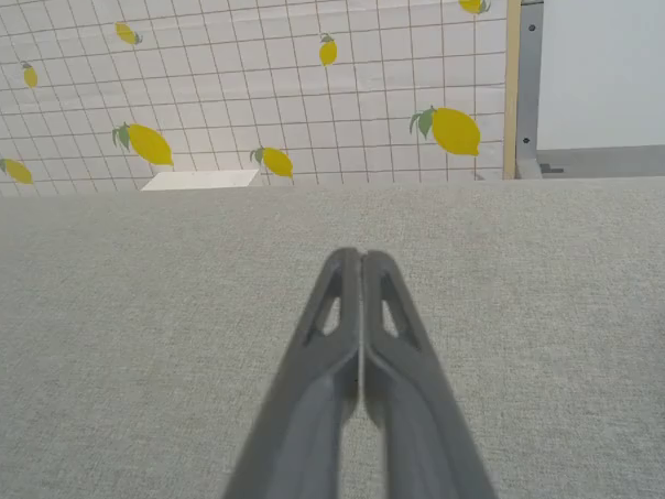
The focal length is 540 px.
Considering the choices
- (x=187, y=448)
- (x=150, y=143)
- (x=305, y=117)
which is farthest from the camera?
(x=150, y=143)

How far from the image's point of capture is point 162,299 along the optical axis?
0.350m

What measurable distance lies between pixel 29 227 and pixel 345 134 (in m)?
0.606

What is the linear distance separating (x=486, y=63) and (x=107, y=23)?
66.4 cm

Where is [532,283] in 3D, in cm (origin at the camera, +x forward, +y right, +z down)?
(31.6, 11.7, 2.0)

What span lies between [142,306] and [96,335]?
32 mm

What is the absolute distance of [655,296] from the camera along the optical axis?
0.293 metres

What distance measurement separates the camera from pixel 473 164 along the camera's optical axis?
3.123 ft

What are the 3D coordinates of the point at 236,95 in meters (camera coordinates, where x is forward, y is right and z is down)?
(0.976, -0.174, -0.281)

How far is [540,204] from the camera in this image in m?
0.398

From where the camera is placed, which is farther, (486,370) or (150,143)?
(150,143)

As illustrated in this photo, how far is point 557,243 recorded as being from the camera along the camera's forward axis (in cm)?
34.8

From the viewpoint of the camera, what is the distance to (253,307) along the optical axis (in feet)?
1.082

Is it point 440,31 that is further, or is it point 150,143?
point 150,143

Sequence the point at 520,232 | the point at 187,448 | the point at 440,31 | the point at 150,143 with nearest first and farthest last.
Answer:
1. the point at 187,448
2. the point at 520,232
3. the point at 440,31
4. the point at 150,143

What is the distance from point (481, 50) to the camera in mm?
841

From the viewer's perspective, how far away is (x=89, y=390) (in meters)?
0.293

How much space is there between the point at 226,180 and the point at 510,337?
0.838 metres

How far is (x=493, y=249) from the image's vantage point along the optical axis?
0.352 metres

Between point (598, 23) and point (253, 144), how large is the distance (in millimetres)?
669

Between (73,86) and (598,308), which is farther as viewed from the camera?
(73,86)

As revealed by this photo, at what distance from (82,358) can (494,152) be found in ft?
2.580

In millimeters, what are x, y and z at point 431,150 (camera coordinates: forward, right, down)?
(955, 177, -177)
